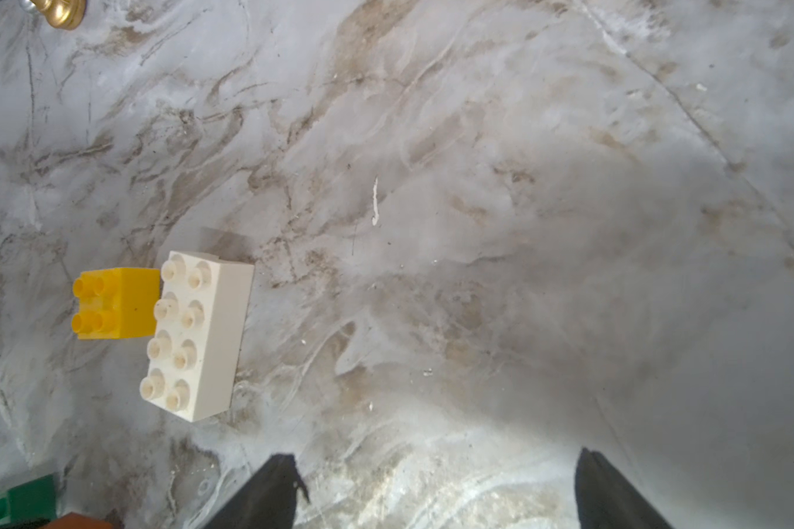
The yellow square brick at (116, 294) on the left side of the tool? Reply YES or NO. YES
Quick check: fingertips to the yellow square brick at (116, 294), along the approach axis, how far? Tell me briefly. Around 3.8 inches forward.
